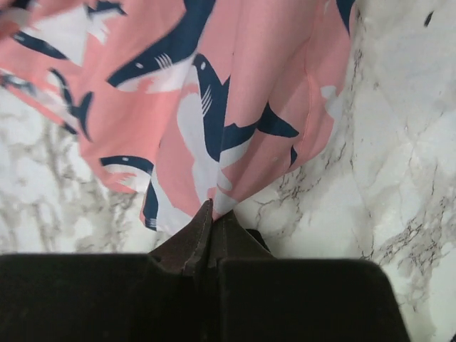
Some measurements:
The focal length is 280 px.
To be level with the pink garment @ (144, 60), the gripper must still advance 15.5cm.
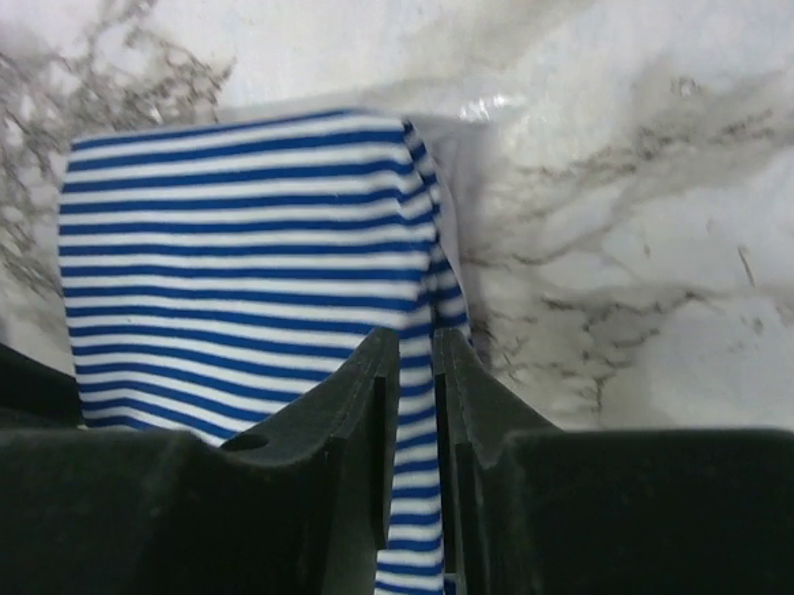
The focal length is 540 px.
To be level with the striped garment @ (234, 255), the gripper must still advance 6.1cm.
